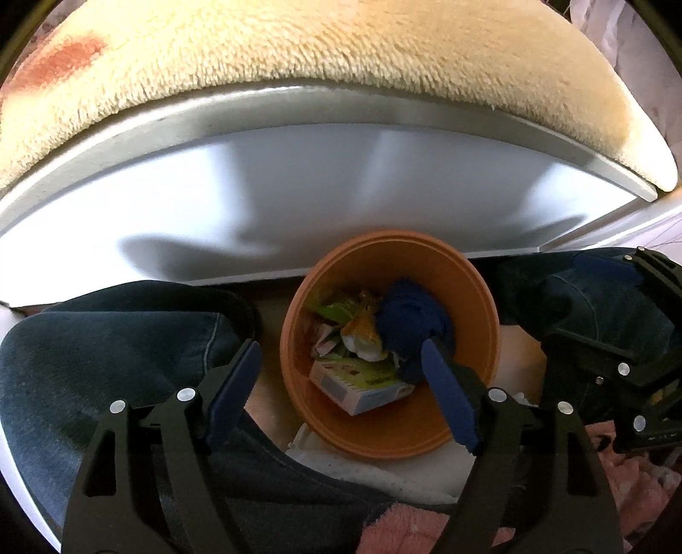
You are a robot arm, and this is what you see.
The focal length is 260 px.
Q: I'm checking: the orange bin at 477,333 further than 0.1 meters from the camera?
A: Yes
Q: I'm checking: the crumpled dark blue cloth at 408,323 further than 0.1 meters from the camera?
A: Yes
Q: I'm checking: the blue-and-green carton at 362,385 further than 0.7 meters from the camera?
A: No
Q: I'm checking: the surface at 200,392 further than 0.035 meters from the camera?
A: Yes
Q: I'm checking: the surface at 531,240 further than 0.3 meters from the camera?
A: Yes
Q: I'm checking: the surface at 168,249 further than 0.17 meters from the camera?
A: Yes
